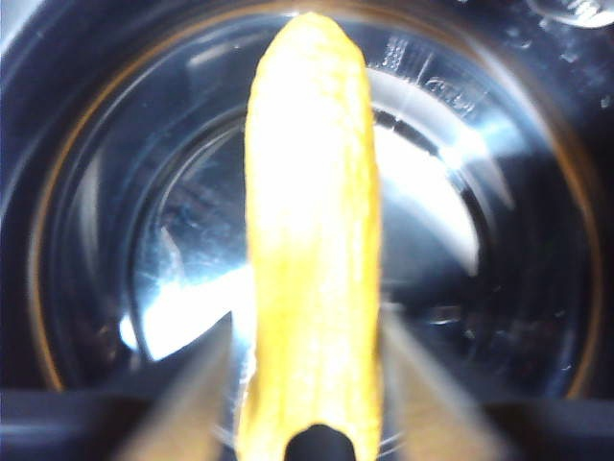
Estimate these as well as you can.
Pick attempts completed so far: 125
(1) Which would the camera see as farther away: the yellow corn at x=312, y=221 or the surface at x=142, y=104?
Solution: The surface at x=142, y=104
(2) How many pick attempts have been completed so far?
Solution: 125 pick attempts
(3) I need to know: is the surface at x=359, y=325 nearer the camera than the surface at x=387, y=255 is? Answer yes or no.
Solution: Yes
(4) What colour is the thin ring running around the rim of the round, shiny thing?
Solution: Orange-brown
(5) Looking at this photo, what's the depth of the surface at x=297, y=172?
Solution: Around 10.6 centimeters
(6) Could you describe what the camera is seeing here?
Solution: A long yellow item that looks like an ear of corn is held over a round, dark, glossy surface with a shiny centre. Bright reflections cover parts of the surface, and the corn is washed out by strong light. Blurry dark and tan shapes, probably parts of the gripper, show along the bottom edge.
(7) What is the Euclidean distance between the yellow corn at x=312, y=221 and the surface at x=297, y=172?
Solution: Around 1.3 centimeters
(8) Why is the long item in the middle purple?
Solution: It isn't purple; it's yellow.
